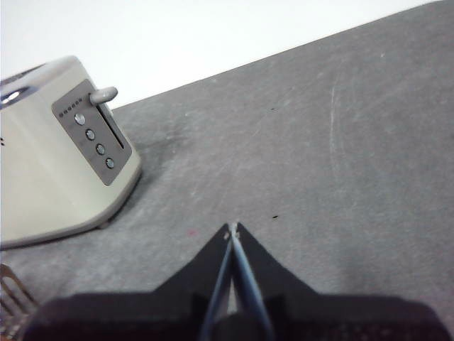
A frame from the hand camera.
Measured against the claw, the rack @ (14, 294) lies left.
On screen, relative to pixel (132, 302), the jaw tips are higher.
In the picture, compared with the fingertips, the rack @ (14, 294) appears lower.
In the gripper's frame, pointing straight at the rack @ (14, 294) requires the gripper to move down.
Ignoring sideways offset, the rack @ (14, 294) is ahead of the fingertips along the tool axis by 7 in.
